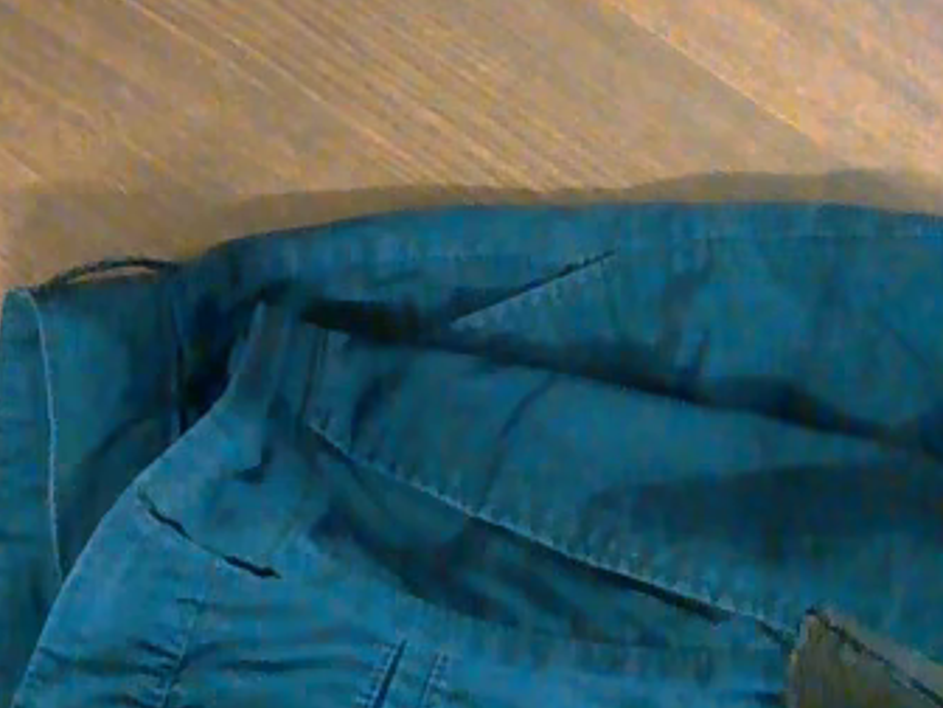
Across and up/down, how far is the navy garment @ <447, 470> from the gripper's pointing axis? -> right: 1.3 inches, then down: 4.0 inches
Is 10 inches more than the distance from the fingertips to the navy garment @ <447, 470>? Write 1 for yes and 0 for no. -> 1
